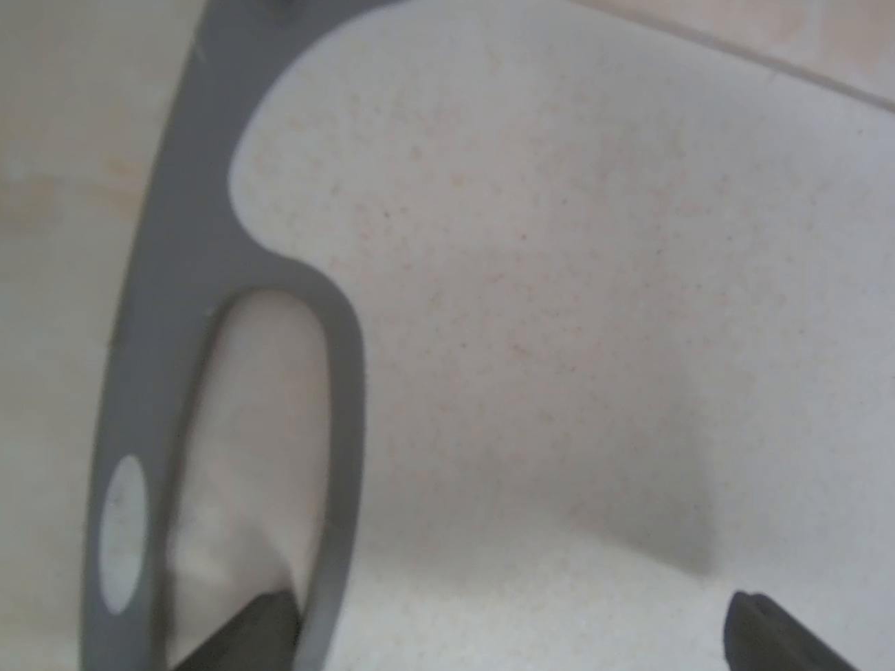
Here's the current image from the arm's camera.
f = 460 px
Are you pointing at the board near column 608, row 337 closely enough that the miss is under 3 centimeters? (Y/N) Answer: N.
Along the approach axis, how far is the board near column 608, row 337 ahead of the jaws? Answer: About 1.7 centimeters.
